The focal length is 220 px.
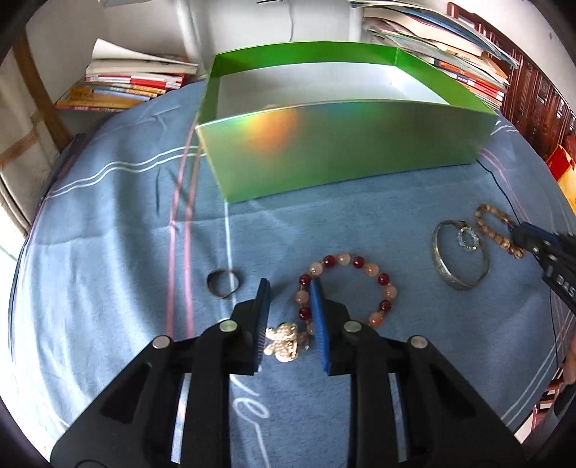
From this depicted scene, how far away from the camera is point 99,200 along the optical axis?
18.5 centimetres

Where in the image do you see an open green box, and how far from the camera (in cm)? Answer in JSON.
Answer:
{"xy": [342, 151], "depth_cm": 14.3}

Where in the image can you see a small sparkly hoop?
[461,238]

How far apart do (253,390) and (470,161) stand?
292 millimetres

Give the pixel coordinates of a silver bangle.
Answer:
(455, 284)

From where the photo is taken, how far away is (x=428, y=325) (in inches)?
4.32

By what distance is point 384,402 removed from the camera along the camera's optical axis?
41mm

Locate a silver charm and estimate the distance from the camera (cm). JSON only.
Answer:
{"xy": [284, 342], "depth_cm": 10.8}

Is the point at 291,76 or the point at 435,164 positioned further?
the point at 291,76

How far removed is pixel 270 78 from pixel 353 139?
0.661 ft

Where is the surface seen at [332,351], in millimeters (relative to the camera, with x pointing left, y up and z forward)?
(-16, -43, 68)

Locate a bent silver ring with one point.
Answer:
[223,284]

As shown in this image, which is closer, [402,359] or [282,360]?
[402,359]

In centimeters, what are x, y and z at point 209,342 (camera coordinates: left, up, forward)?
(2.7, -3.9, 6.6)

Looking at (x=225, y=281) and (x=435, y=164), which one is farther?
(x=435, y=164)

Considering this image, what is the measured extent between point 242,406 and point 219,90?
0.298 metres

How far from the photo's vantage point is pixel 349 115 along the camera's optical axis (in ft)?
0.382

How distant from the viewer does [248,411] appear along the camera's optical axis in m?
0.091

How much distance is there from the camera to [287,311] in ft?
0.407

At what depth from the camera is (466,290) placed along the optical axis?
0.117 metres

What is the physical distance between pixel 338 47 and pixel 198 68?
0.969ft

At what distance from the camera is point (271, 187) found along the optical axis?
0.524 feet
